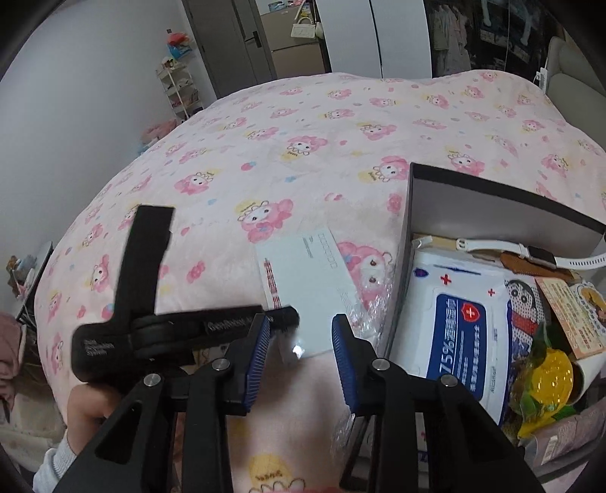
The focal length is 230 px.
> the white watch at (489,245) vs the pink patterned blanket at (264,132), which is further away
The pink patterned blanket
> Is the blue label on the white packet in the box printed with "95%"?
No, it reads "75%".
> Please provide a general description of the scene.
A bed with a pale pink, cartoon-patterned cover fills much of the view, with a flat, pale rectangular item lying on it. An open box holding a white and blue packet and assorted other items is at the right, while black gripper parts and part of a hand appear in the foreground. Cabinets, a grey door and a small shelf rack are visible in the background.
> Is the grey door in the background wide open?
No, it is closed.
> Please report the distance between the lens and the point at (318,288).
0.233 m
